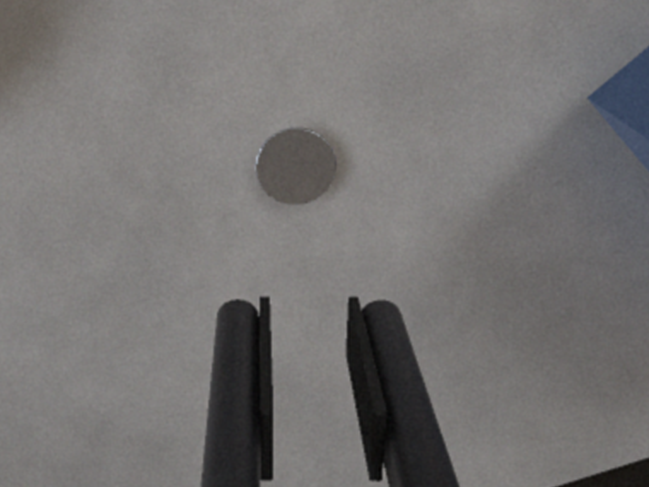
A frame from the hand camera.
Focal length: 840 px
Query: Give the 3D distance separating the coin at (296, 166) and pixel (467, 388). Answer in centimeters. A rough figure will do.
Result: around 10 centimeters
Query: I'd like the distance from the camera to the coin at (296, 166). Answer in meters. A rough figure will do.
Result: around 0.25 meters
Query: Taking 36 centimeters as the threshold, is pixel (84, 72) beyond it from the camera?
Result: no
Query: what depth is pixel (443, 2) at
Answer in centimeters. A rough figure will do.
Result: around 23 centimeters
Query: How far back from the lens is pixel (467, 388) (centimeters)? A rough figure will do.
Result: around 29 centimeters
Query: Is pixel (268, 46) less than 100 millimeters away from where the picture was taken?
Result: no
